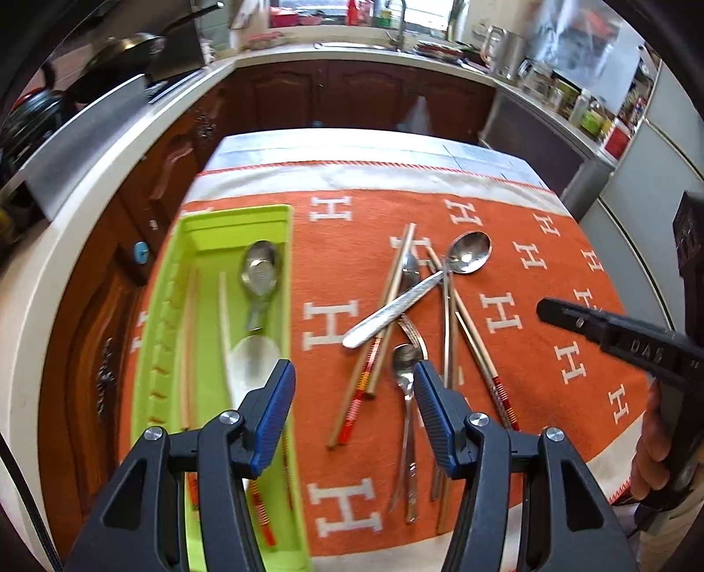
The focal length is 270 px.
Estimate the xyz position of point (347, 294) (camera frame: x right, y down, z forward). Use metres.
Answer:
(-0.003, -0.004, 0.246)

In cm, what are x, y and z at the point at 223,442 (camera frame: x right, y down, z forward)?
(-3.6, 4.1, 6.3)

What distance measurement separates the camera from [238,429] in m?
0.071

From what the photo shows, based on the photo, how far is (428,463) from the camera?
17.3 cm

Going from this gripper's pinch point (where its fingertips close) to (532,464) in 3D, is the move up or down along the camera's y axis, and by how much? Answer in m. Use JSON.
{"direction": "down", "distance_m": 0.017}

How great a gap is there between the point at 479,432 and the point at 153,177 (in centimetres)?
55.2

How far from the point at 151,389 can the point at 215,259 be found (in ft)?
0.483

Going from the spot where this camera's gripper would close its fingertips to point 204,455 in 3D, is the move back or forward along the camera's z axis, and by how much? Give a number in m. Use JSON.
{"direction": "back", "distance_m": 0.074}

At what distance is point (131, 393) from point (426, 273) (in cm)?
31.1

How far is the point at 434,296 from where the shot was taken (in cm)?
25.3

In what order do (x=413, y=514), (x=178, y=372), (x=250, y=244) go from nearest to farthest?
(x=413, y=514) < (x=178, y=372) < (x=250, y=244)

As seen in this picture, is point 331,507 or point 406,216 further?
point 406,216

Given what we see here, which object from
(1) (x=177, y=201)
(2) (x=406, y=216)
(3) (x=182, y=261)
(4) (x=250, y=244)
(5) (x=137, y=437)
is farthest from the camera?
(1) (x=177, y=201)

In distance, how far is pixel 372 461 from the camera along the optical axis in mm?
173

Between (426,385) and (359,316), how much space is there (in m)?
0.140

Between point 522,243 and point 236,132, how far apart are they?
3.311 feet

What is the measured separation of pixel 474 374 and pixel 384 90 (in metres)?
1.098

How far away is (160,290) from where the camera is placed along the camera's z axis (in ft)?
0.607

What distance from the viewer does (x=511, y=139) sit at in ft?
2.668

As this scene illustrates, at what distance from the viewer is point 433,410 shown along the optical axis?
8.7 centimetres

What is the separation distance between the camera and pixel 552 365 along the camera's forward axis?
221mm

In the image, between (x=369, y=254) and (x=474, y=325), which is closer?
(x=474, y=325)

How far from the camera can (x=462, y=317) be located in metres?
0.240

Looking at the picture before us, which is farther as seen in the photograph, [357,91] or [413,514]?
[357,91]

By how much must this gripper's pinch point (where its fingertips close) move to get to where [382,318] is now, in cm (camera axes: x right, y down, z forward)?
(2.7, -1.8, 9.4)

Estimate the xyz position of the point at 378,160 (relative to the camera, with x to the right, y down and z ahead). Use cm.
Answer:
(4.4, -21.5, 38.0)

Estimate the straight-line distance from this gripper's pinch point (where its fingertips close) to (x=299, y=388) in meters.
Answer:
0.085
